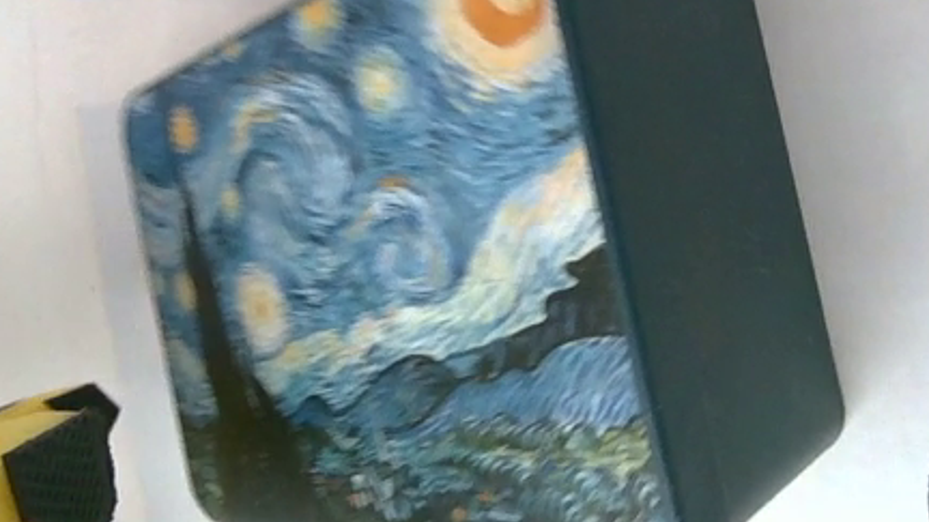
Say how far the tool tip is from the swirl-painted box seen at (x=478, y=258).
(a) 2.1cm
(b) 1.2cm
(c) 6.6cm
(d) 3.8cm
c
